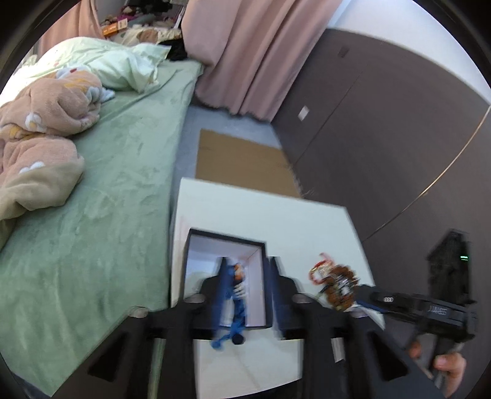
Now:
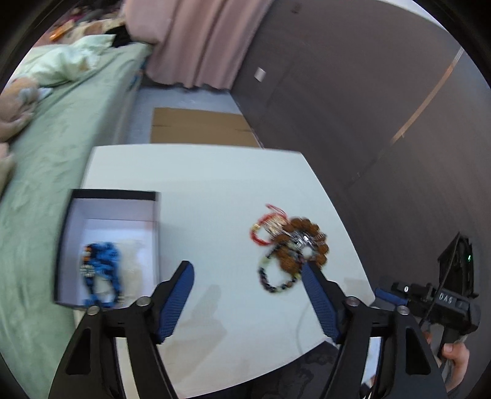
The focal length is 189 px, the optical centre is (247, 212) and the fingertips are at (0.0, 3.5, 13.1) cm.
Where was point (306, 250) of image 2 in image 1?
[345, 289]
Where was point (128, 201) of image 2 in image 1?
[240, 245]
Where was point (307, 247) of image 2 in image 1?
[346, 287]
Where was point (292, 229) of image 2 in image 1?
[337, 273]
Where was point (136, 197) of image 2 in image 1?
[247, 243]
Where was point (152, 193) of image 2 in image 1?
[262, 243]
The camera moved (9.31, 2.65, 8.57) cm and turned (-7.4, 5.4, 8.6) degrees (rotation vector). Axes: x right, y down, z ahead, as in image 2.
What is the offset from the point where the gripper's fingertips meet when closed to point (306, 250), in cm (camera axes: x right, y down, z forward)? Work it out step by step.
Match in image 1: (345, 289)
Lens distortion: too large to triangulate
Depth ≈ 26.7 cm
Right of the camera ≈ 8.8 cm
Down from the camera ≈ 5.6 cm
Offset = (right, down, depth) − fingertips = (8.8, 5.6, 26.7) − (0.0, 3.5, 13.1) = (8.8, 2.1, 13.6) cm
Between the fingers? no
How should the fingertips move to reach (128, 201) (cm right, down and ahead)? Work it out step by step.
Match in image 1: (240, 245)
Lens distortion: too large to triangulate
Depth ≈ 17.2 cm
Right of the camera ≈ -12.6 cm
Down from the camera ≈ -1.2 cm
Offset = (right, down, depth) − fingertips = (-12.6, -1.2, 17.2) − (0.0, 3.5, 13.1) = (-12.6, -4.7, 4.1) cm
Between the fingers? no
